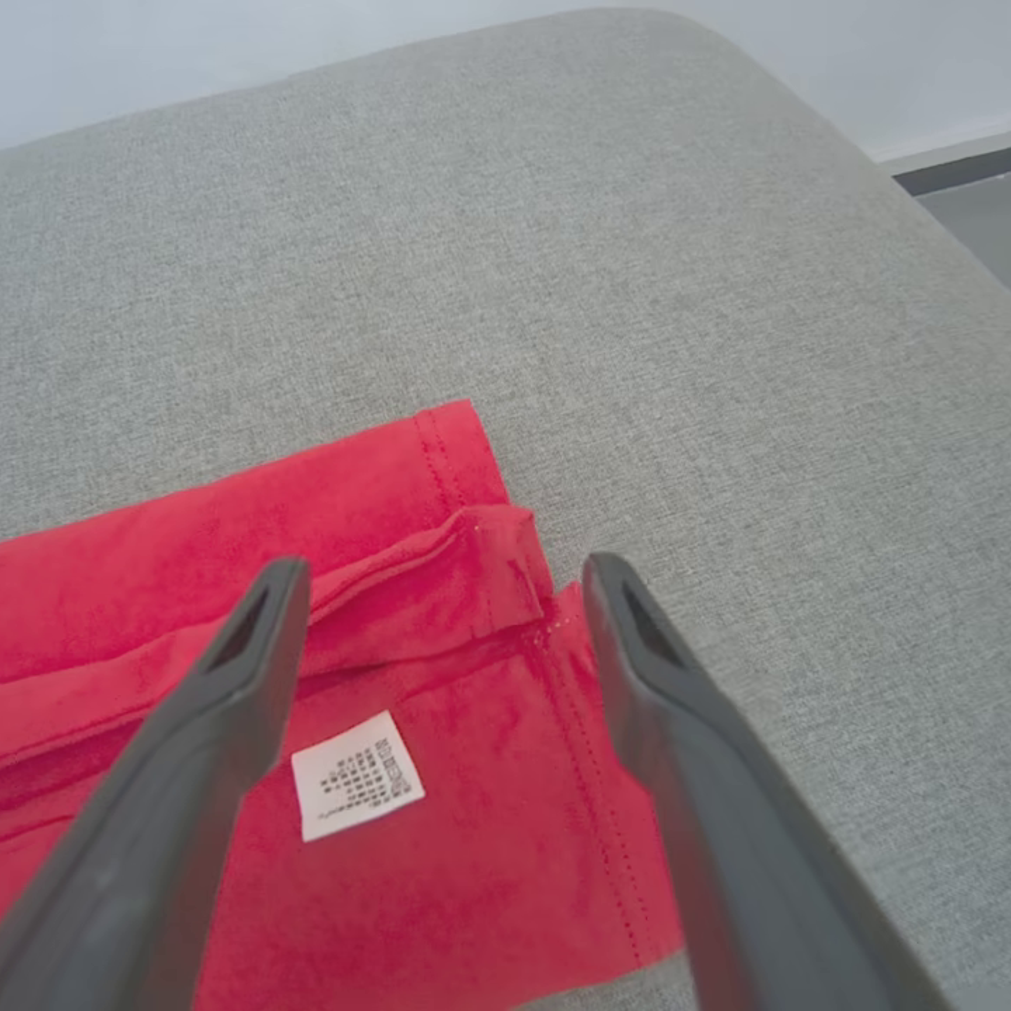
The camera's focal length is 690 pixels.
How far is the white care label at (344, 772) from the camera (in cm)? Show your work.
Physical size ≈ 2.1 cm
Edges: (330, 739), (366, 820)
Apparent size = √((366 - 330)² + (820 - 739)²) = 89 px
Distance from the camera = focal length × physical size / apparent size = 690 × 2.1 / 89 = 16.3 cm
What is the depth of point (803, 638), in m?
0.19
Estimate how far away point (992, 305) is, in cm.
25.2
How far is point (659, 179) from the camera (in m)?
0.28
